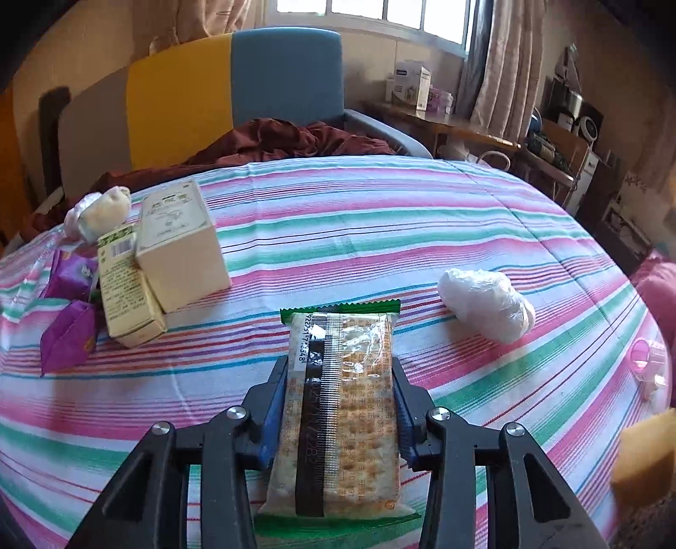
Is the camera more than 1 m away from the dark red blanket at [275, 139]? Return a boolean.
False
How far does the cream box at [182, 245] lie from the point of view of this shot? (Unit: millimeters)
128 mm.
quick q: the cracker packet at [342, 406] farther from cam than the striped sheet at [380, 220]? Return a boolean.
False
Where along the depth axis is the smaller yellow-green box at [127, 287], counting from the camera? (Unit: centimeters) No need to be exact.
11 cm.
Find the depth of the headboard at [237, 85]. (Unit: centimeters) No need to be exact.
58 cm.
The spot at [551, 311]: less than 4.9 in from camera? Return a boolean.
False
